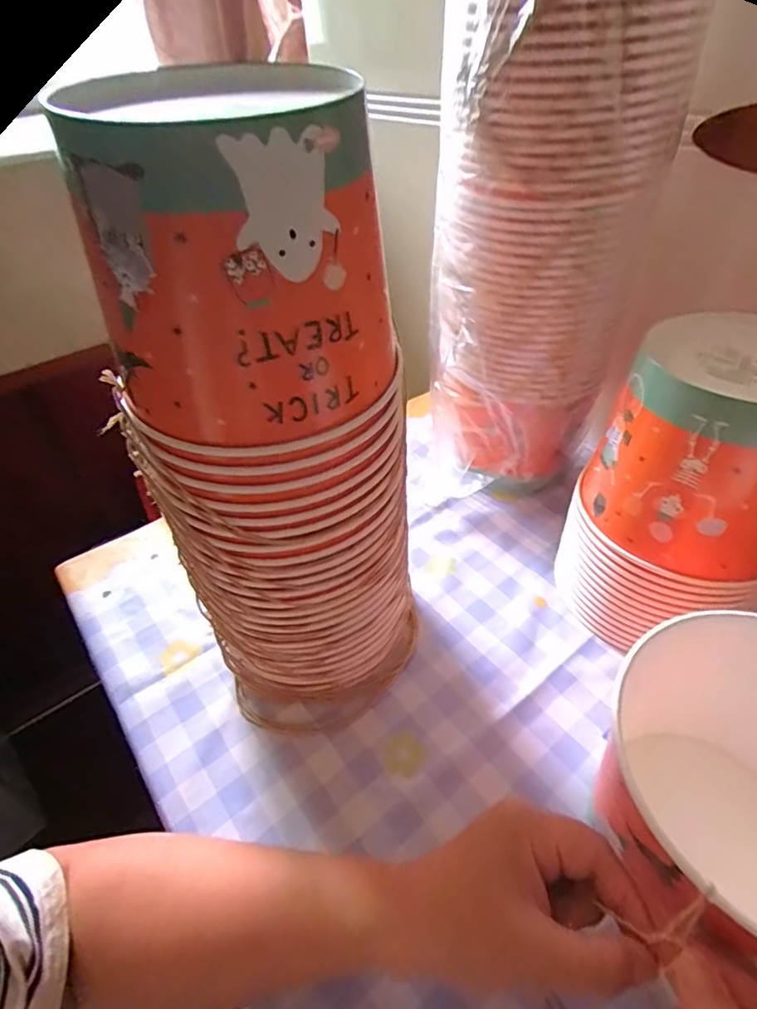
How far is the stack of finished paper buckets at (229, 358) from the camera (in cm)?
32.9
